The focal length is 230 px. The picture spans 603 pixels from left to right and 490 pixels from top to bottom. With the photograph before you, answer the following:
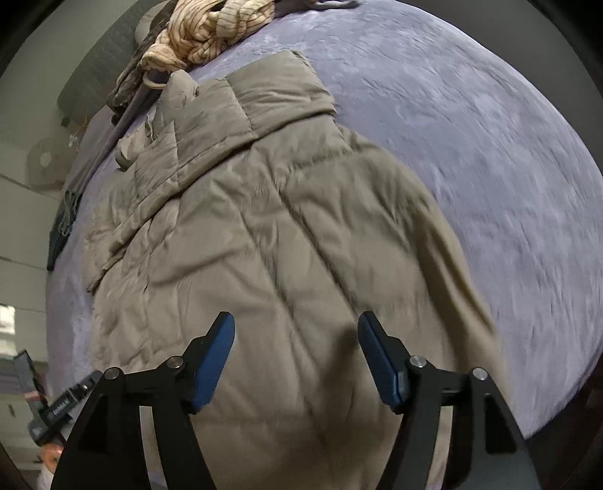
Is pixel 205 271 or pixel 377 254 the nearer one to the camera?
pixel 377 254

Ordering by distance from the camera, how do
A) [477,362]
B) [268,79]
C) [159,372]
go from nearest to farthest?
[159,372] < [477,362] < [268,79]

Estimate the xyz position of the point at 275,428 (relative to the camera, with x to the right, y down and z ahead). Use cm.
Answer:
(-1.3, 10.8, 11.4)

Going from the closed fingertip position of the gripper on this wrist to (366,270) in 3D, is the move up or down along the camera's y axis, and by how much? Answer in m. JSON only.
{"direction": "up", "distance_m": 0.027}

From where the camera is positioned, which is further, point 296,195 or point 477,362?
point 296,195

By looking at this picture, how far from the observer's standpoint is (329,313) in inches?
5.13

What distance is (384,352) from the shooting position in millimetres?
78

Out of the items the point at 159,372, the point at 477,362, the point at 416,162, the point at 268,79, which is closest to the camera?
the point at 159,372

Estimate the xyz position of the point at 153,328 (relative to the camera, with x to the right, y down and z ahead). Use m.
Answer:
(-0.126, 0.066, 0.169)

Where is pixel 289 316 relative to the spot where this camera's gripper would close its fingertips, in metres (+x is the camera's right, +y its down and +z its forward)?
(-0.005, 0.001, 0.007)

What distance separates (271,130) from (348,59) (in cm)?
17.2

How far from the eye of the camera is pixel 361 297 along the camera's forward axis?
0.128m

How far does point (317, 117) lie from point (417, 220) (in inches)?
5.18

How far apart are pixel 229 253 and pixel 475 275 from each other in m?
0.176

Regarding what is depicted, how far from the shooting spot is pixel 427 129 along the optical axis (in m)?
0.161

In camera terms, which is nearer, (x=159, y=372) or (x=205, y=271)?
(x=159, y=372)

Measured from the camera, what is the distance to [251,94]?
0.206 metres

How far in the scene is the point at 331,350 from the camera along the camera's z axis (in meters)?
0.122

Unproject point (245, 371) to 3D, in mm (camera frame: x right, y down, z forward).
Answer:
(-32, 74, 131)

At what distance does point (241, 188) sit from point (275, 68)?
0.167 meters

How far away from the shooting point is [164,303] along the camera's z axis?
0.176 m

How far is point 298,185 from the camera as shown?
16.7cm

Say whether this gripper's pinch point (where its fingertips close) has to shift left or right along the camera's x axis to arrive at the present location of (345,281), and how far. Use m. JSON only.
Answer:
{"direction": "right", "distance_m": 0.028}

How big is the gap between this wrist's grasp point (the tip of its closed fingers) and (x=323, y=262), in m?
0.038

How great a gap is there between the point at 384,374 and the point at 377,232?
0.088 m

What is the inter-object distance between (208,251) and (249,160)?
3.33 inches

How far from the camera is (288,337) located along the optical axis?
0.131 m
